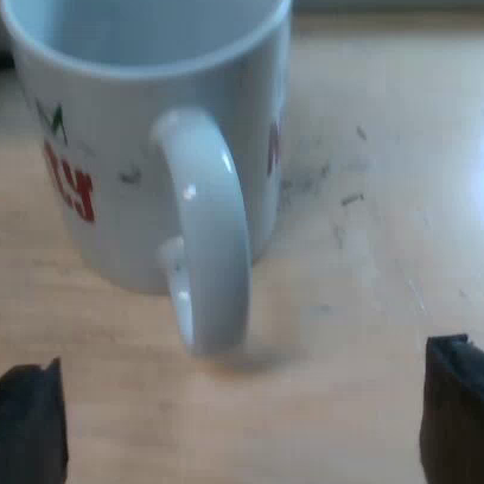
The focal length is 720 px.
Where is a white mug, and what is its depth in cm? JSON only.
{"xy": [138, 112], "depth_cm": 18.9}
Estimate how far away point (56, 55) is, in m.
0.19
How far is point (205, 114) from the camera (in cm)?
19.3
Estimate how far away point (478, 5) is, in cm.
35.5
